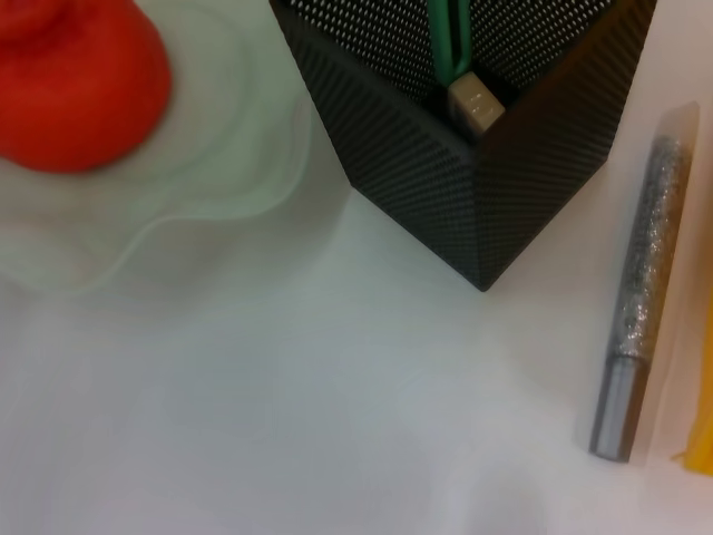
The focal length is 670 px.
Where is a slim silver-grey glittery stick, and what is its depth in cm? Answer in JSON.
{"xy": [642, 324], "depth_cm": 22.8}
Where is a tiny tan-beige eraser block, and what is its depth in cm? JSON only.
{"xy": [478, 101], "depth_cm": 24.8}
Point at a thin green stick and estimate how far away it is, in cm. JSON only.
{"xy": [446, 35], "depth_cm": 22.9}
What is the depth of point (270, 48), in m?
0.301
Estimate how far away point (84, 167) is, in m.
0.284
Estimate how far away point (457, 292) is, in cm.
25.0
